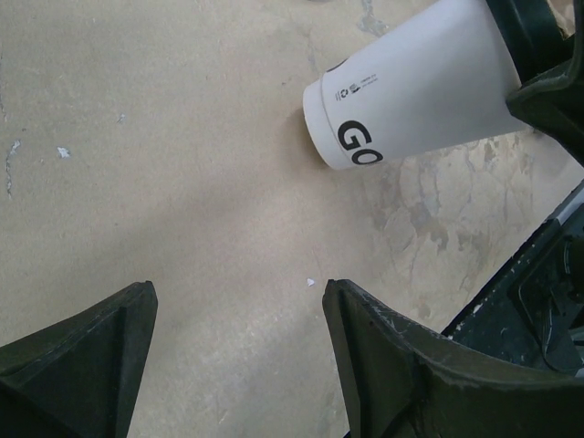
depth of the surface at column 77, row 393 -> The camera sees the surface at column 77, row 393 at a depth of 8.4 cm.
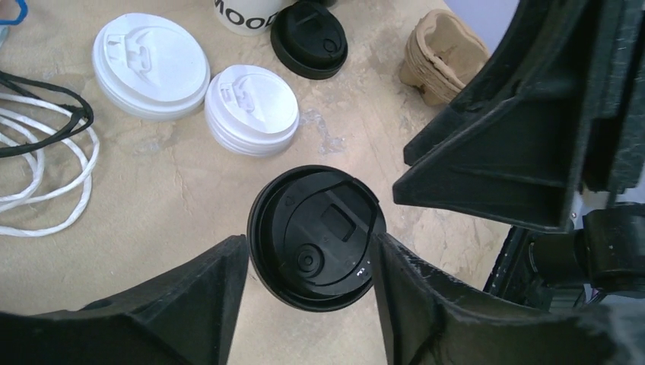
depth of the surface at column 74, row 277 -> The camera sees the surface at column 74, row 277 at a depth of 23.1 cm.
